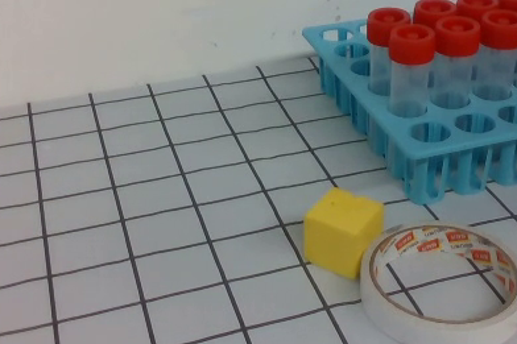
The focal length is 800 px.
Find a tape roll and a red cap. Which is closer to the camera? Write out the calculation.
Tape roll: at (433, 335), depth ≈ 41.9 cm
Red cap: at (456, 32), depth ≈ 51.2 cm
Comparison: 41.9 < 51.2
Closer: tape roll
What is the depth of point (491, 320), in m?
0.421
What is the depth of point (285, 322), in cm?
44.1
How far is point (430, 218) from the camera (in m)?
0.524
